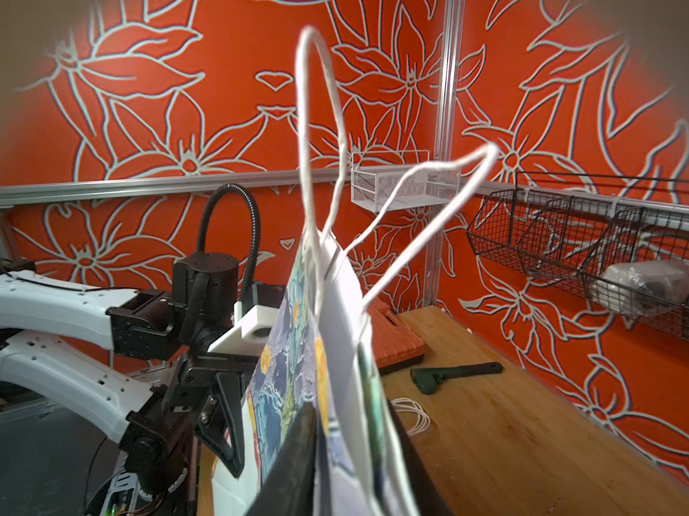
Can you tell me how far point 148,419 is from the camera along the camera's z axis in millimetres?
416

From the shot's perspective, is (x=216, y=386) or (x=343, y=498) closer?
(x=343, y=498)

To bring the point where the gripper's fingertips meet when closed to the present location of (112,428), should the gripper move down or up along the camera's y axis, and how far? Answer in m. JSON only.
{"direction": "down", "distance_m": 0.170}

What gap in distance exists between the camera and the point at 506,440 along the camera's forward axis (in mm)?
540

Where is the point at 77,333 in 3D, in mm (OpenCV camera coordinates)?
(-317, 83, 345)

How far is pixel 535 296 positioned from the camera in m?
0.683

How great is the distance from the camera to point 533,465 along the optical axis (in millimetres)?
498

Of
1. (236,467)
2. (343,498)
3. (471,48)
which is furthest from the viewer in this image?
(471,48)

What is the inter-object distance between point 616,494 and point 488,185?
0.593m

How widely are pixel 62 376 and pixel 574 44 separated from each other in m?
0.977

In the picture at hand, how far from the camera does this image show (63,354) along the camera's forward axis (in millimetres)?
397

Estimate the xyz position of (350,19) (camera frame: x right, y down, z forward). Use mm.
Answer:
(15, -529, 674)

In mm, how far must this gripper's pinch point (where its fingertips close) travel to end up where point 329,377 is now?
13

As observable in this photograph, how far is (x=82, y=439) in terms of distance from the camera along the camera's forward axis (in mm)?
552

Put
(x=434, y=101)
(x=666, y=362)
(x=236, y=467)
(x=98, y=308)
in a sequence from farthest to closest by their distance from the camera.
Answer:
(x=434, y=101) → (x=666, y=362) → (x=98, y=308) → (x=236, y=467)

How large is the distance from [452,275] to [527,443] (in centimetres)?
47.6

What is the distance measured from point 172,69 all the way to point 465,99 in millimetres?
711

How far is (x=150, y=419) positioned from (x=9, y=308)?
0.699ft

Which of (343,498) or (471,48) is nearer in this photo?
(343,498)

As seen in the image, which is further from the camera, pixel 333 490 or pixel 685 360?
pixel 685 360

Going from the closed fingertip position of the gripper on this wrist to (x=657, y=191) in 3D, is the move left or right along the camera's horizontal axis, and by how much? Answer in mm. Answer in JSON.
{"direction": "right", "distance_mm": 509}

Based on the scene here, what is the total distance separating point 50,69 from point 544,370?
1.162 meters

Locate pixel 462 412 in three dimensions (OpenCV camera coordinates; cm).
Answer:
(24.1, 29.4, 59.6)

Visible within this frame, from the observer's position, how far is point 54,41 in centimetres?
50.3

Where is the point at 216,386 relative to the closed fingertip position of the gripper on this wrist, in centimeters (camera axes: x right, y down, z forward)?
(-12.5, 6.8, 18.8)

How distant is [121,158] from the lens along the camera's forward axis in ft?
1.925

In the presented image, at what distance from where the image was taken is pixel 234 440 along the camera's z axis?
251 millimetres
